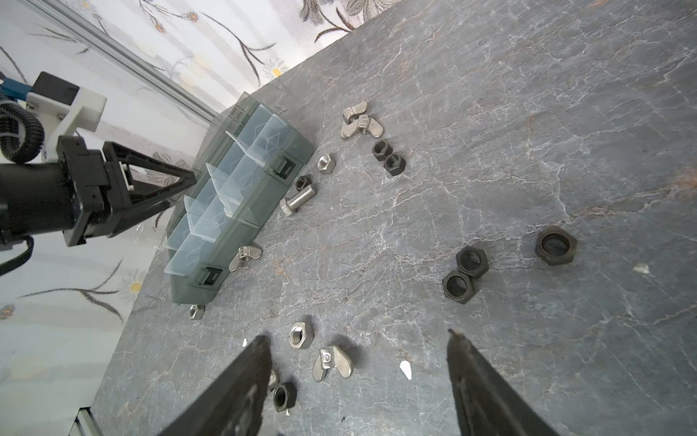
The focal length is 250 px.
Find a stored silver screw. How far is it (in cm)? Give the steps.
Position in the image: (291, 203)
Opposite edges: (281, 210), (314, 189)
Apparent span = sqrt((314 - 281)^2 + (210 - 189)^2) = 39 px
Physical span: about 5.1 cm
Depth = focal length * physical span / apparent span = 250 * 5.1 / 39 = 32.7 cm
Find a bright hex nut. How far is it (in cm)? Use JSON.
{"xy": [301, 335], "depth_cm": 26.7}
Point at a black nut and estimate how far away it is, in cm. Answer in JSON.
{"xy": [555, 246], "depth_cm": 16.7}
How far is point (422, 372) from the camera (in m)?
0.189
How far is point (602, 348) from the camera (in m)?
0.142
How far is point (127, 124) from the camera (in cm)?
62.4
